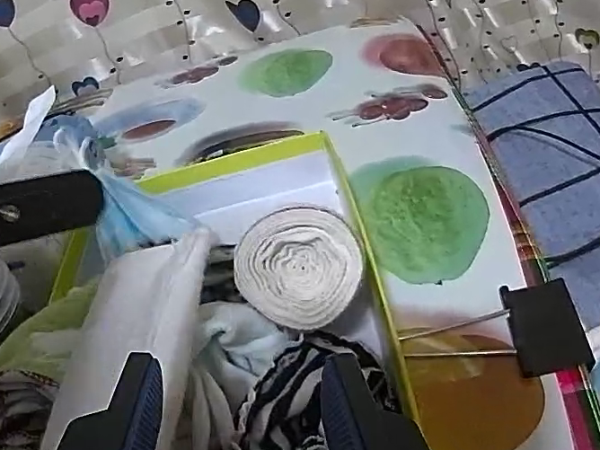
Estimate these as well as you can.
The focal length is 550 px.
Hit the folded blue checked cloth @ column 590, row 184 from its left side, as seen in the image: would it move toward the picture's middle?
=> No
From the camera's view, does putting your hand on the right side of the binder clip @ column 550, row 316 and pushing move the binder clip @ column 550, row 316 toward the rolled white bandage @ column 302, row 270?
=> Yes
